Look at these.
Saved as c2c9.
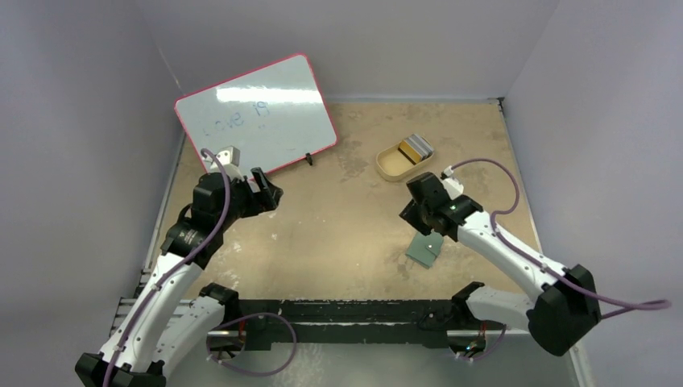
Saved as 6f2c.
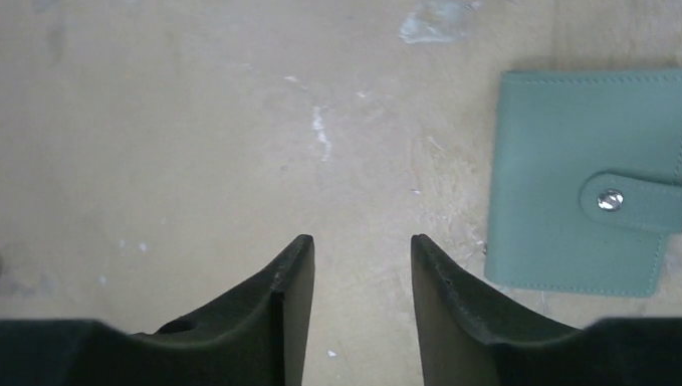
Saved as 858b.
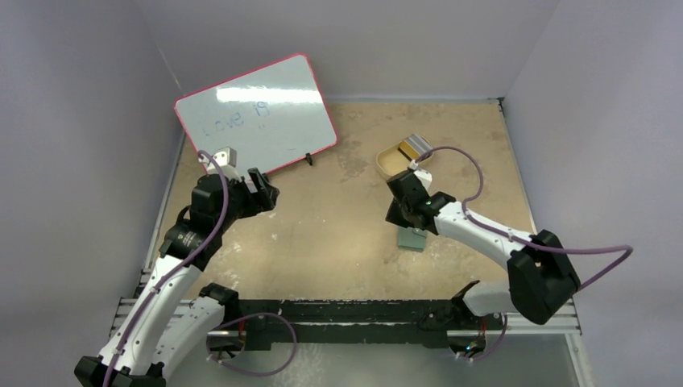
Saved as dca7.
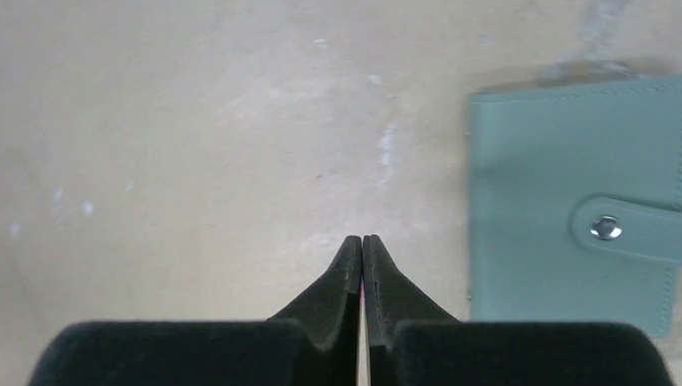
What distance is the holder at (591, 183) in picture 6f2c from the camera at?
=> 18.0 centimeters
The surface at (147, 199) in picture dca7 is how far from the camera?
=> 24.8 centimeters
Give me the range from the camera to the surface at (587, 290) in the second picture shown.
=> 20.0 centimeters
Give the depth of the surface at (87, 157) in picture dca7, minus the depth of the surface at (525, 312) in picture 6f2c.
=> 17.1 centimeters
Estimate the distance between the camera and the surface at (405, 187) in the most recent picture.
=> 19.4 centimeters
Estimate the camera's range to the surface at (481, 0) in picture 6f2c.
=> 18.4 centimeters
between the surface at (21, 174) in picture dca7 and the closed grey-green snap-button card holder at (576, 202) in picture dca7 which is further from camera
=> The surface at (21, 174) in picture dca7
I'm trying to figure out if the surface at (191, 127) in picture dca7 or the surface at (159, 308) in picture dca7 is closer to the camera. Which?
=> The surface at (191, 127) in picture dca7
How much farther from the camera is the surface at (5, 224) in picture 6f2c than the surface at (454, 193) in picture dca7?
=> 21.5 centimeters
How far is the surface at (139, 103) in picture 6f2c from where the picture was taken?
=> 28.4 centimeters
